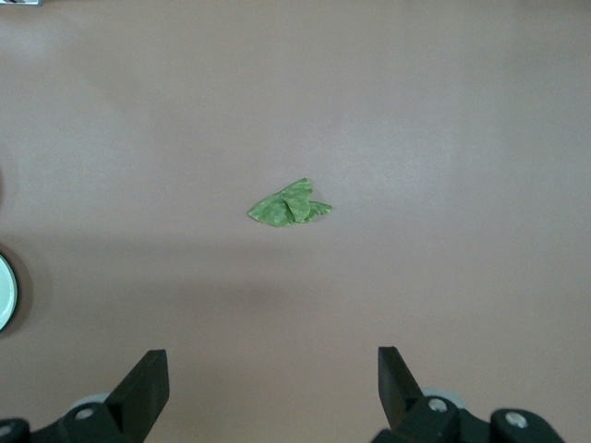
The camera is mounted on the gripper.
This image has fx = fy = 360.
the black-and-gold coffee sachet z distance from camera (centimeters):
Not in this picture.
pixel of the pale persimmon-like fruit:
Not visible.
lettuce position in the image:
288,207
